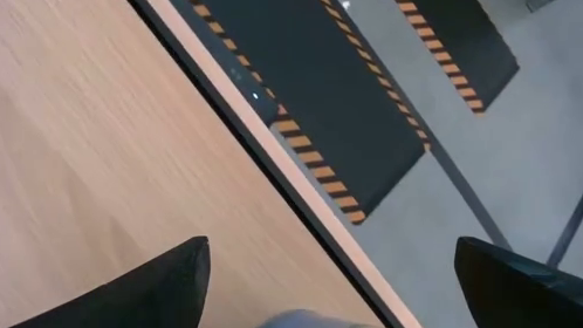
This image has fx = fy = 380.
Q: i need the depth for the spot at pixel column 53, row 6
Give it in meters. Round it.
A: Looks like 0.18 meters.
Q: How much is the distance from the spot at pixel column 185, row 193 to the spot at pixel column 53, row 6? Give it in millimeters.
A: 107 millimeters or so.
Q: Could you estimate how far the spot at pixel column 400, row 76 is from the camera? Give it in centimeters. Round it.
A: Roughly 152 centimeters from the viewpoint.
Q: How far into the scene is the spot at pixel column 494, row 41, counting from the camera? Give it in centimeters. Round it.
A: 184 centimeters or so.
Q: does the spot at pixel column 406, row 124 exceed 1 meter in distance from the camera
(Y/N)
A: Y.
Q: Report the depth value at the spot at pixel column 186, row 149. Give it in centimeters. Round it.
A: 19 centimeters from the camera.
